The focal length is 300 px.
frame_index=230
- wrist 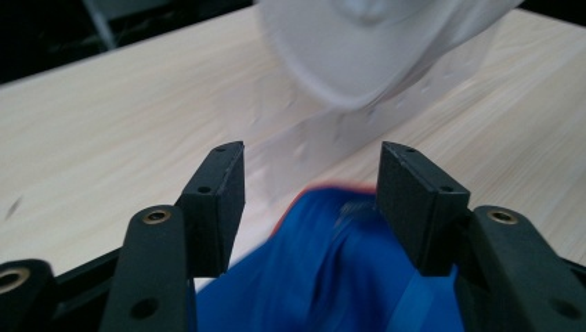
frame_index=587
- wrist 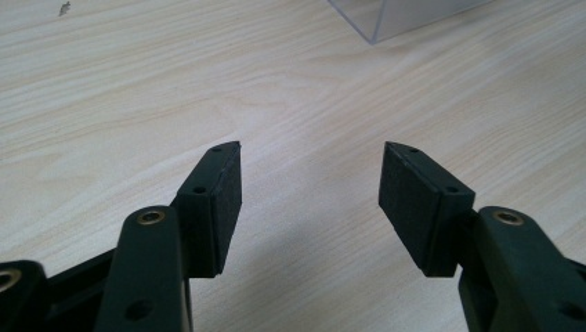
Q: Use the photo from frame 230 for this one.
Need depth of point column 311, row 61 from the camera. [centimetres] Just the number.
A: 20.0
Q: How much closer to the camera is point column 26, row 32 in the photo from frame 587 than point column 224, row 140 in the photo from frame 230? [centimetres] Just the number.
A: 10.0
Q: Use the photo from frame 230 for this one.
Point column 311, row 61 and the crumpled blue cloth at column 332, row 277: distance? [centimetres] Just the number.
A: 13.8
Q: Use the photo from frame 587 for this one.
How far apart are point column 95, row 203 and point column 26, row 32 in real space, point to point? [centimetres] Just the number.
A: 14.2
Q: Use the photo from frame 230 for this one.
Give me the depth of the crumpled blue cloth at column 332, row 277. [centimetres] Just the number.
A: 17.9
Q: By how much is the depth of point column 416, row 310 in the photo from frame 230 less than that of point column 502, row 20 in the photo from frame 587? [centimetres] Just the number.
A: 6.8
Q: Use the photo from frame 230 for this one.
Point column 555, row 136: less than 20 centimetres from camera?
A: No.
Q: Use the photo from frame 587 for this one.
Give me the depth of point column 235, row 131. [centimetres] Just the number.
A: 16.0
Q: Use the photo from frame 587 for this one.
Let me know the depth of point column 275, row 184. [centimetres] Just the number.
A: 14.6
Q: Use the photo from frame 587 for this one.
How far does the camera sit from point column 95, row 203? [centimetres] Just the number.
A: 13.8
